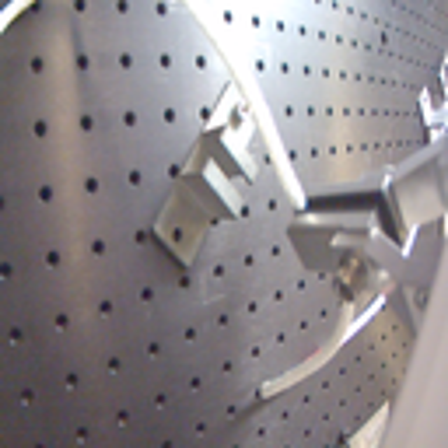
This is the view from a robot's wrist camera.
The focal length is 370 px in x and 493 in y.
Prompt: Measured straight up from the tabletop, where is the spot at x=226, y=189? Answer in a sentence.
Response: Its height is 28 mm.

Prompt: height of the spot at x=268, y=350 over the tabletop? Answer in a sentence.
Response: Its height is 0 mm.

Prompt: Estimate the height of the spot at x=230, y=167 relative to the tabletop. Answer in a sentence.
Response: It's 17 mm up.

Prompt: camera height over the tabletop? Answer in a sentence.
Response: The camera is at 188 mm.

